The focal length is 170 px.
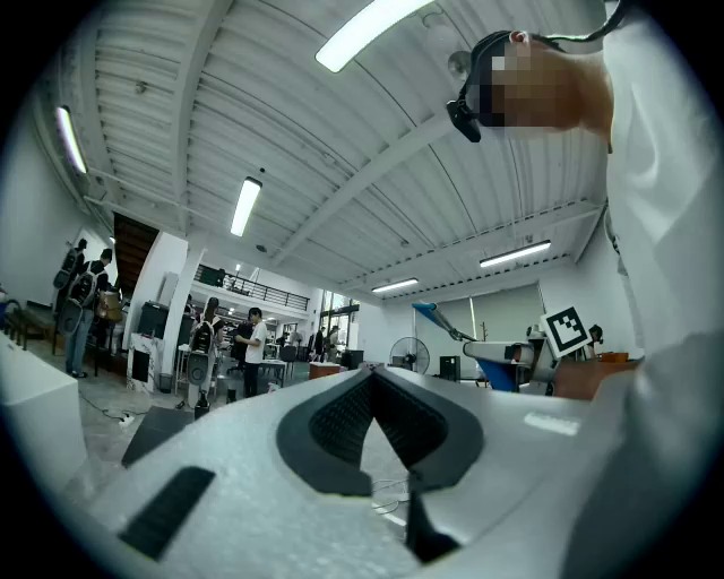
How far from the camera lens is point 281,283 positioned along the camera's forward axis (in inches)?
220.02

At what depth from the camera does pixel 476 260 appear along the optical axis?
3.160 metres

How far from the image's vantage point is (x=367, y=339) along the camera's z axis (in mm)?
5472

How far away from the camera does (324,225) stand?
2.498 meters

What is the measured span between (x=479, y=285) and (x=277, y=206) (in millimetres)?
4653

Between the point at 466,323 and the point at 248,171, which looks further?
the point at 466,323

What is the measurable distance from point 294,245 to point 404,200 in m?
1.856

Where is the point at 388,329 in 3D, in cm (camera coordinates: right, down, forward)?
(69.1, 126.1, 513.6)

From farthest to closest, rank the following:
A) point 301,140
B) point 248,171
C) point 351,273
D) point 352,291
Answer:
point 352,291 → point 351,273 → point 248,171 → point 301,140

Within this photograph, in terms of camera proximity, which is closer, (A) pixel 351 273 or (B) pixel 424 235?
(B) pixel 424 235

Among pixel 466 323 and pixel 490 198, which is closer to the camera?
pixel 490 198

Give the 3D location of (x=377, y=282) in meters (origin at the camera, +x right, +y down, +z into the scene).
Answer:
(0.272, -0.160, 4.126)

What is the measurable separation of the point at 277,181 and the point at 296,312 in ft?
15.665

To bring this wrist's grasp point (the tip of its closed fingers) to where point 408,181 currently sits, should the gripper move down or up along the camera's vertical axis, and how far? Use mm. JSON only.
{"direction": "up", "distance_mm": 1252}

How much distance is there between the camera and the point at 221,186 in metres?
1.670

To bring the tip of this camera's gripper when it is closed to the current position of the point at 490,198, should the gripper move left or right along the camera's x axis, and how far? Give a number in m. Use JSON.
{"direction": "right", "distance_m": 1.552}

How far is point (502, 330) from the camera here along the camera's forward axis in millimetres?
3498

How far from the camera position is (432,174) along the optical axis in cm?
157.8

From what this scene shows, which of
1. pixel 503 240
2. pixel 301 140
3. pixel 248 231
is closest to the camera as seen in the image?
pixel 301 140

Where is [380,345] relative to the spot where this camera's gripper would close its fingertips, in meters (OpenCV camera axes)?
(0.445, 1.716, 5.035)

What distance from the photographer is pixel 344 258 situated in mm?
3429

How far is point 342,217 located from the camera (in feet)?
7.637

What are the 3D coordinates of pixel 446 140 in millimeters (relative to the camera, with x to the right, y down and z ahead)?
(743, -1377, 1203)

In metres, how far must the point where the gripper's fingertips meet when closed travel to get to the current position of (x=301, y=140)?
1.983

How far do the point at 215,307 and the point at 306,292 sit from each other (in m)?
3.821

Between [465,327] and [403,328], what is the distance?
68.25 inches

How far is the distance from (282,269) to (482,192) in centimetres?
399.9
